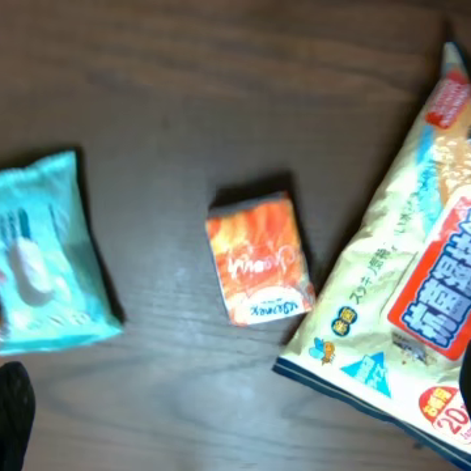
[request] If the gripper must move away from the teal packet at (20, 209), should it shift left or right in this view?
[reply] right
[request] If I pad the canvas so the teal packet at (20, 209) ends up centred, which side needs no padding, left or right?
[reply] right
